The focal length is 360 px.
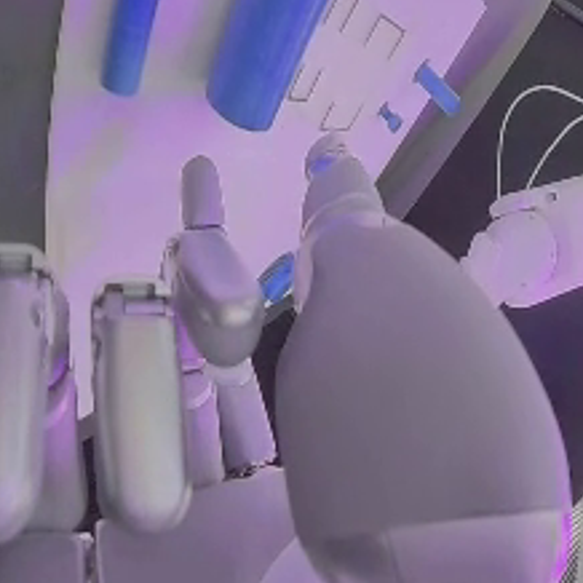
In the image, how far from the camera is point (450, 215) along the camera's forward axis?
2.515 feet

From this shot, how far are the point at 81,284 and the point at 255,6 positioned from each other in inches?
5.73

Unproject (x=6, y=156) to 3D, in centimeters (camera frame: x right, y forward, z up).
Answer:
(-10.4, 10.2, 3.8)

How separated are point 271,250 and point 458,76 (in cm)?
29.6

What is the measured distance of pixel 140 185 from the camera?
0.529 ft

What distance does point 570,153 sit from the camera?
589 millimetres

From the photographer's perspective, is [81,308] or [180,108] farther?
[81,308]

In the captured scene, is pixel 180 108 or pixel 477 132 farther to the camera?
pixel 477 132

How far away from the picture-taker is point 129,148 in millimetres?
141

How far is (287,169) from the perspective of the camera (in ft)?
0.834

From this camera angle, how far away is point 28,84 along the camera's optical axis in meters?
0.092

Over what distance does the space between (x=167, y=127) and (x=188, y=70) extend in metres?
0.024

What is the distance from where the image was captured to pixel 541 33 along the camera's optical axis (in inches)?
22.16

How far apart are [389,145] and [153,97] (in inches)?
11.96

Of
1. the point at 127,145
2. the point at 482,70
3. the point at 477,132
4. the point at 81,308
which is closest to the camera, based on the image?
the point at 127,145

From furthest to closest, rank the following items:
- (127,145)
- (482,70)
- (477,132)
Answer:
(477,132) > (482,70) > (127,145)

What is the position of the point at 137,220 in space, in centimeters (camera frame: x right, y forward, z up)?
(-8.1, 17.8, 2.9)

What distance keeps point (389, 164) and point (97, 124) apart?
386mm

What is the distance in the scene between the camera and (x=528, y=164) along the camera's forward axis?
2.124 feet

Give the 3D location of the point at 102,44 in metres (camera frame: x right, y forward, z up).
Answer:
(-0.064, 0.100, 0.066)

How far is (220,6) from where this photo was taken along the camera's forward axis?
0.399ft

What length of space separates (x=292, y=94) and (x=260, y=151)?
0.141 ft
